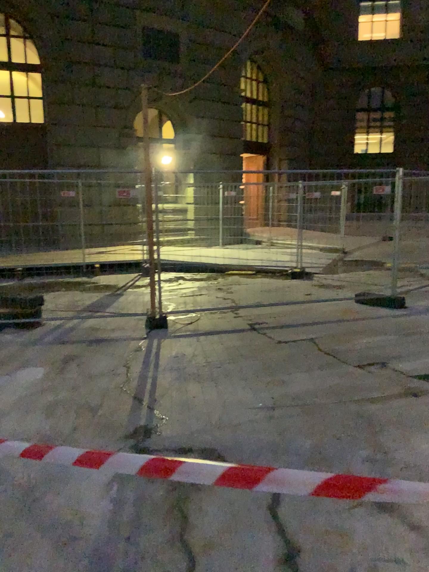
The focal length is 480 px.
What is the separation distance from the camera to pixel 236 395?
152 inches

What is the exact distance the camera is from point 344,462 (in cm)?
285

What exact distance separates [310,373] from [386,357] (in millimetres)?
925

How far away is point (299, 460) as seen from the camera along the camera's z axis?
9.48ft

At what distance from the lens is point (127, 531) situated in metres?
2.23

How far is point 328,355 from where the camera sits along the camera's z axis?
4.95 meters

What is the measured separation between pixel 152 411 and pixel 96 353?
63.3 inches

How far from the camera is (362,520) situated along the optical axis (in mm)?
2277

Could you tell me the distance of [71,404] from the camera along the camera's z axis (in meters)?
3.72

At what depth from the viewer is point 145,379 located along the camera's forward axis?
422 centimetres

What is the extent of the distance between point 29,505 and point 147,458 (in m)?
1.76

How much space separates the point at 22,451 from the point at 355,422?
2.62 m

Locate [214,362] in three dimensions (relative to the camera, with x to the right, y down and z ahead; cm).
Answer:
(1, 82, 472)

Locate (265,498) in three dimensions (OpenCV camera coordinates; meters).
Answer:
(0.27, 1.15, 2.49)

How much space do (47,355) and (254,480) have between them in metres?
4.40

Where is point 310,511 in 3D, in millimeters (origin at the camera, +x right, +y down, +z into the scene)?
(483, 1155, 2367)

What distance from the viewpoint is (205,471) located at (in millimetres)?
999
